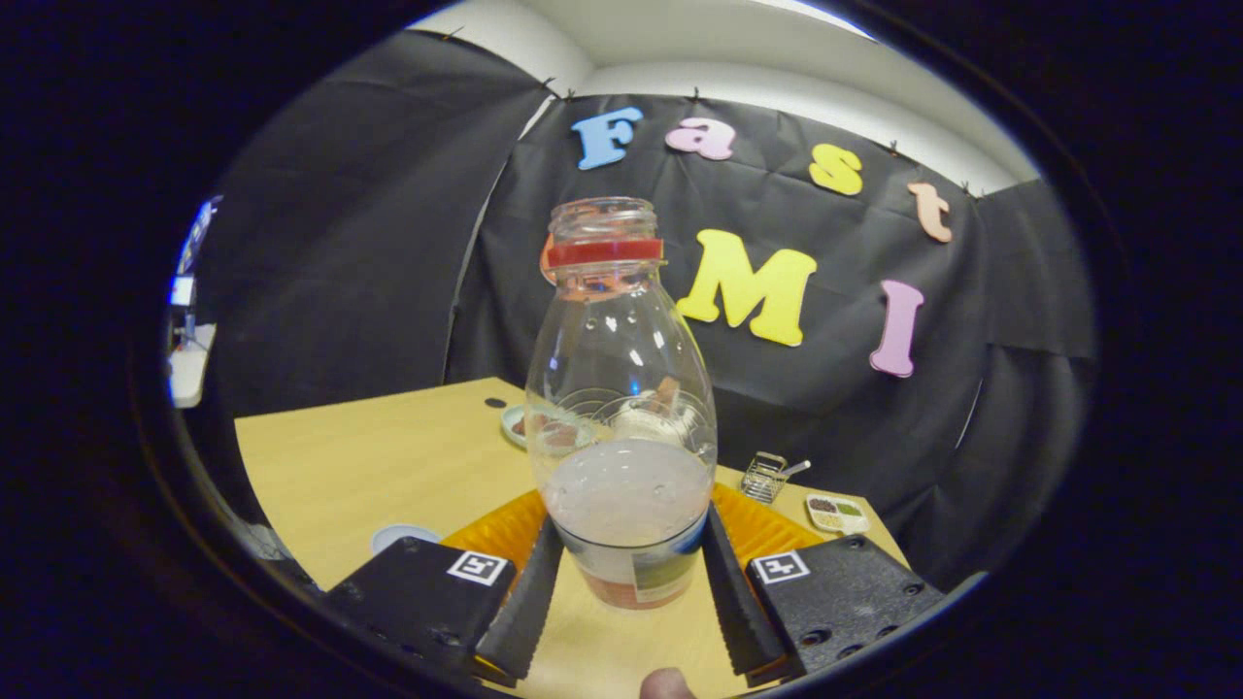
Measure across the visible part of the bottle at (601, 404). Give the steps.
True size ≈ 5.9 cm
Endpoints: (525, 410), (712, 396)
Size in pixels = √((712 − 525)² + (410 − 396)²) = 188 px
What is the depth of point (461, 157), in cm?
85.9
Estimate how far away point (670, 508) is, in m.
0.092
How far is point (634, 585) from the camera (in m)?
0.102
